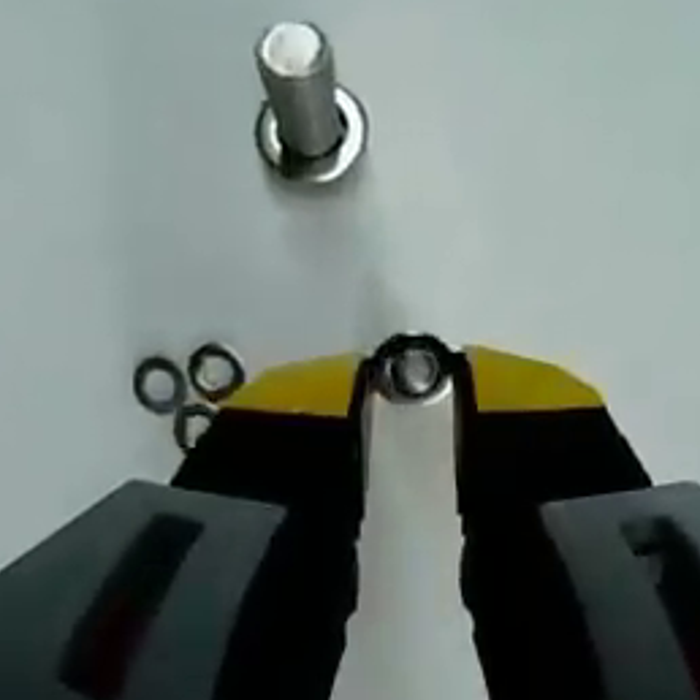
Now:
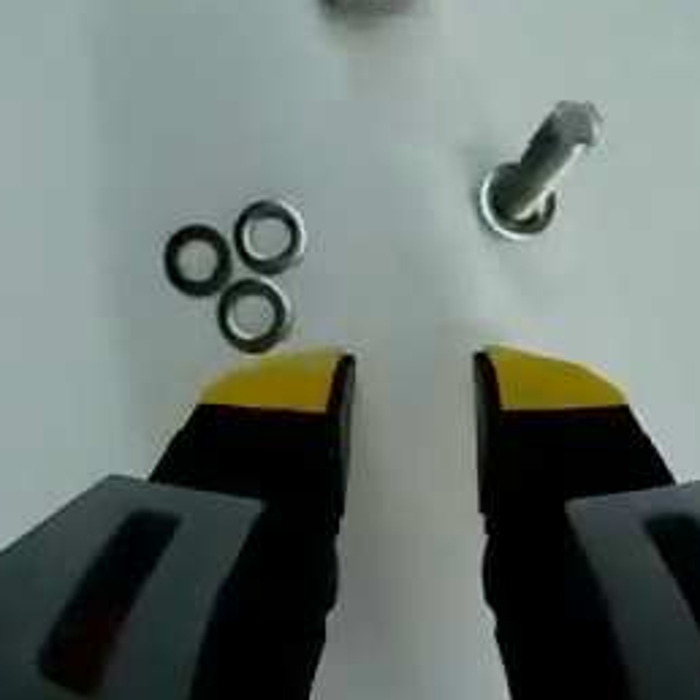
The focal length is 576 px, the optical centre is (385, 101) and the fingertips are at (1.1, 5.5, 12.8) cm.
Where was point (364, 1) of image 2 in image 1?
[306, 181]
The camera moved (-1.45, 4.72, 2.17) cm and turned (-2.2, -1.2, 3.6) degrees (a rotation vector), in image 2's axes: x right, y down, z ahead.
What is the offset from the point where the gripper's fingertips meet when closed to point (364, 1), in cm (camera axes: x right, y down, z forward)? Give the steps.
In image 1: (306, 181)
Lens distortion: small
Without the rotation = (306, 181) rotated by (2.2, 1.2, -3.6) degrees = (323, 163)
Disparity in y = 163 − 1 = 162 px
Pixels from centre = 163 − 101 = 62 px
Depth = (focal length × move down − pixels from centre × move ahead) ÷ disparity = (576 × 4.72 − 62 × 2.17) ÷ 162 = (2718.72 − 134.54) ÷ 162 = 2584.18 ÷ 162 = 16.0 cm
Right of the camera = (x − centre x) × depth ÷ focal length = (364 − 385) × 16.0 ÷ 576 = -0.6 cm
Down from the camera = (y − centre y) × depth ÷ focal length = (1 − 101) × 16.0 ÷ 576 = -2.8 cm
From the fingertips = (right, down, depth) − fingertips = (-0.6, -2.8, 16.0) − (1.1, 5.5, 12.8) = (-1.7, -8.3, 3.2) cm
Is that point where the fingertips would close? no
